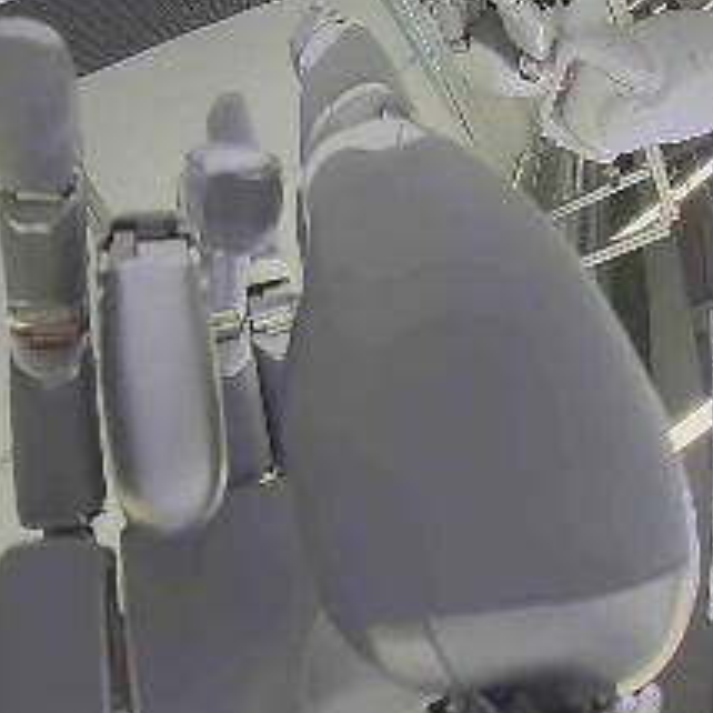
how much deeper in the frame is the spot at x=168, y=8 than the spot at x=118, y=4
Give it in mm. A rough figure will do. 59
how much deeper in the frame is the spot at x=698, y=428 than the spot at x=188, y=4
Give it in mm. A rough figure will do. 1322
The spot at x=98, y=4: more than 100 millimeters from the lens or not? yes
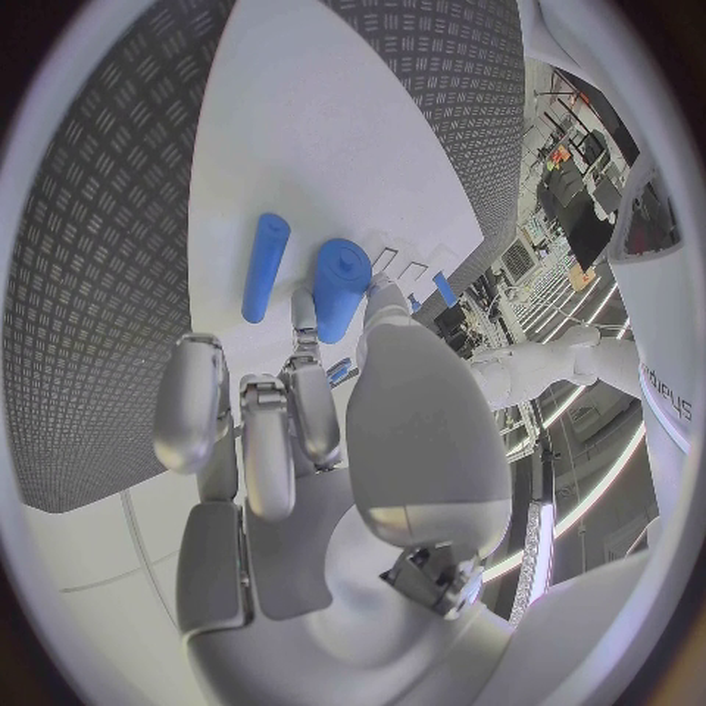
how much deeper in the frame is the spot at x=377, y=214 than the spot at x=231, y=163
Give it in mm. A rough figure will do. 62
how much deeper in the frame is the spot at x=474, y=199 than the spot at x=221, y=237
Give it in mm. A rough figure will do. 91
The spot at x=233, y=224: more than 200 millimeters from the lens or not? no
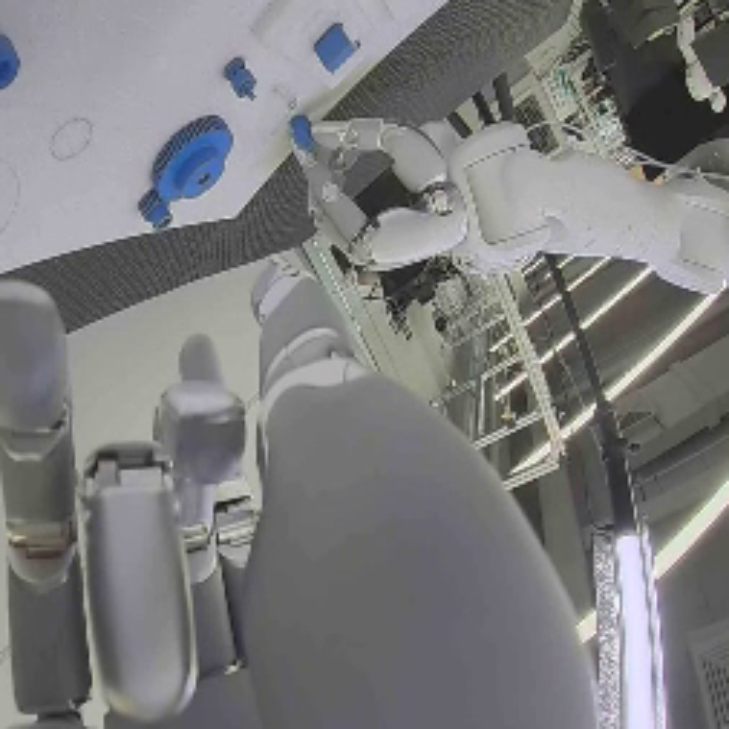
how much deeper in the frame is the spot at x=620, y=554 than the spot at x=47, y=139
Give it in mm. A rough figure will do. 427
The spot at x=517, y=53: more than 1000 millimeters from the lens or not? no
